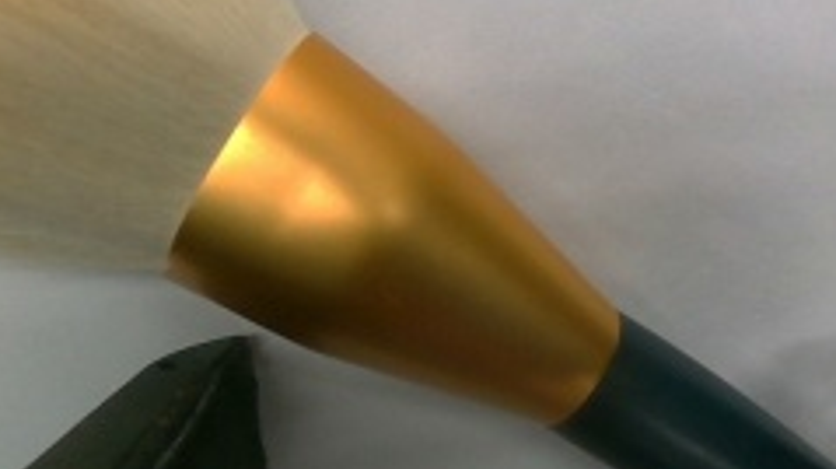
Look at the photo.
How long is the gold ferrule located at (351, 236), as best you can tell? 4.3 cm.
